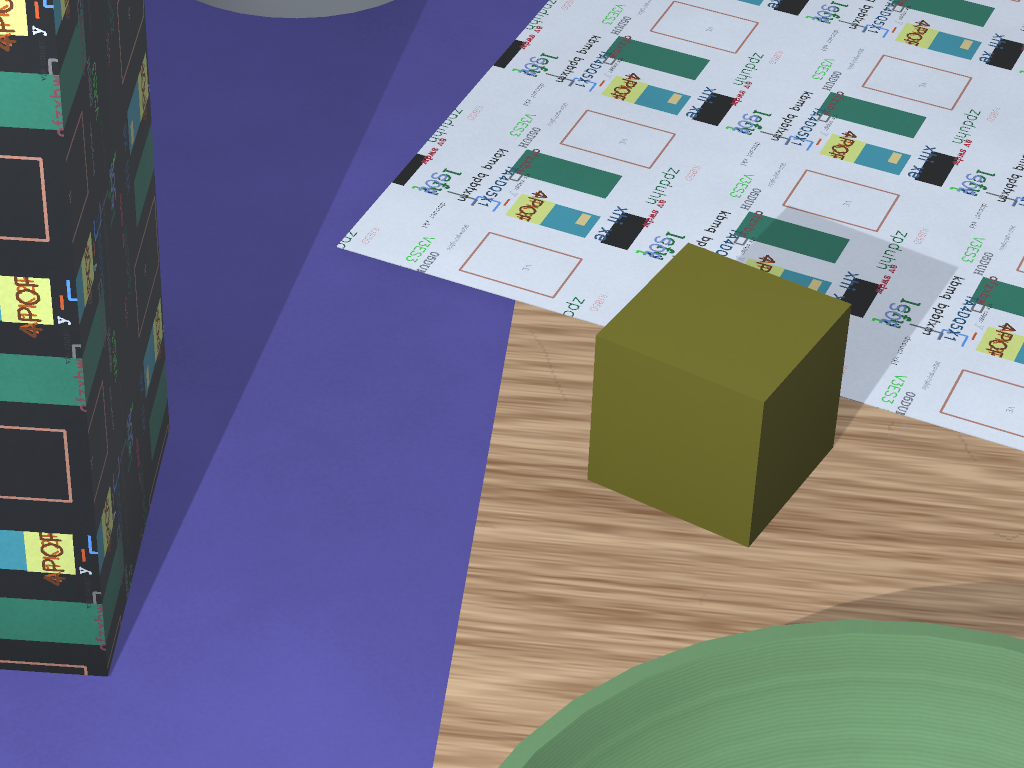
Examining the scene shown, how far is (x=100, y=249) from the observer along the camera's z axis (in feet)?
1.526

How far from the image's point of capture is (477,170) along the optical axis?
619 millimetres

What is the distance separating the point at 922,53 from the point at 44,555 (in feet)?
0.876

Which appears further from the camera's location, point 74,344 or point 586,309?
point 586,309

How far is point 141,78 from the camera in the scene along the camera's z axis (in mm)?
494

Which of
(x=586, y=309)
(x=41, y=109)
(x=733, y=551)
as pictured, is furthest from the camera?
(x=586, y=309)

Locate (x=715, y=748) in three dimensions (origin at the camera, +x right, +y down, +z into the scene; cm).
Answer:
(3.2, 5.7, 45.4)

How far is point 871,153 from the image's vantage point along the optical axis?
628 mm

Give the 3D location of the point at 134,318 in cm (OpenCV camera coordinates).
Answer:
(-6.5, -1.1, 50.2)

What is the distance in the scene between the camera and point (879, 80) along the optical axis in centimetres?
65.1

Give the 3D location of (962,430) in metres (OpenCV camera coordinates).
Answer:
(0.086, 0.009, 0.556)

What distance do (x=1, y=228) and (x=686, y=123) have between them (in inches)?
8.99

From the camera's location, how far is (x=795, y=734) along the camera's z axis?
0.457m

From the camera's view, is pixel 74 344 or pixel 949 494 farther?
pixel 949 494

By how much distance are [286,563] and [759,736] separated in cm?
10.6

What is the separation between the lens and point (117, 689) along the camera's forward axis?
497mm

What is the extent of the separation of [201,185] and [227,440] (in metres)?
0.084

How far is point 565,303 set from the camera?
58.3 cm

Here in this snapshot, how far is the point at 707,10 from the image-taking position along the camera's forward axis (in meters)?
0.672

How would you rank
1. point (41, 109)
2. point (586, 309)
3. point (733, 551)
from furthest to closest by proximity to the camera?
point (586, 309) → point (733, 551) → point (41, 109)

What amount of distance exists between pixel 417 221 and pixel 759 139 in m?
0.080

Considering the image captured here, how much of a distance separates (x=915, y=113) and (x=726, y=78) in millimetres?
43
